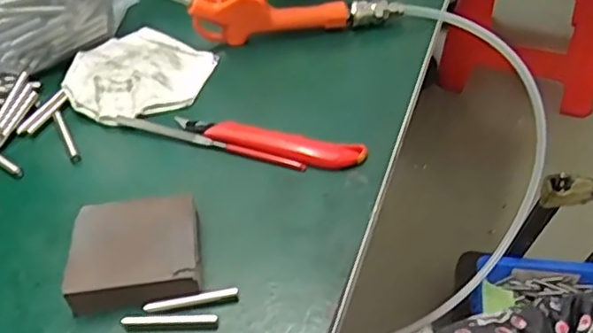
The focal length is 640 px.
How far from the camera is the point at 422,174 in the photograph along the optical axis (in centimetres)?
147.1

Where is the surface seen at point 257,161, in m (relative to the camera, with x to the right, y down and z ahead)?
(-0.029, -0.004, 0.483)

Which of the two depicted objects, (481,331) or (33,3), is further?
(33,3)

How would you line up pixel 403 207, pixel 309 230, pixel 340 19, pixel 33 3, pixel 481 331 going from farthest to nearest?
pixel 403 207 → pixel 340 19 → pixel 33 3 → pixel 309 230 → pixel 481 331

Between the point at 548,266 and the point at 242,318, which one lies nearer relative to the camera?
the point at 242,318

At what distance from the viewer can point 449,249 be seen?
143.1 cm

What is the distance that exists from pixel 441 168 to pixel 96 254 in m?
1.16

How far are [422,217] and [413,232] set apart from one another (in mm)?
40

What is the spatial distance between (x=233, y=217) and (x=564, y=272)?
0.83 meters

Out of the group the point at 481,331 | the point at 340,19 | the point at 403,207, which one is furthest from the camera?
the point at 403,207

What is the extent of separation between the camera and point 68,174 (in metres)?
0.48

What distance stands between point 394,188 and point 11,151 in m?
1.04

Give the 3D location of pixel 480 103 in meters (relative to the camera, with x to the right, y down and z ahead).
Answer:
(0.492, -0.170, 1.701)

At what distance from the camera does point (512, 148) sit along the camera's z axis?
5.700ft

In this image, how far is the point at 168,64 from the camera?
22.01 inches

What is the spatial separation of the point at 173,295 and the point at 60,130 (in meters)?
0.20

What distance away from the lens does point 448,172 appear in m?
1.46

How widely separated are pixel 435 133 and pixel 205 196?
1.46 meters

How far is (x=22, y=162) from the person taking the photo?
0.49 meters

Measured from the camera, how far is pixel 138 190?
0.47 metres

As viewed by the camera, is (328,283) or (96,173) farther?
(96,173)

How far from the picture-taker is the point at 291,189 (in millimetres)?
468

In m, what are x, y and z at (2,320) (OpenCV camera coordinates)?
(-0.185, 0.097, 0.400)
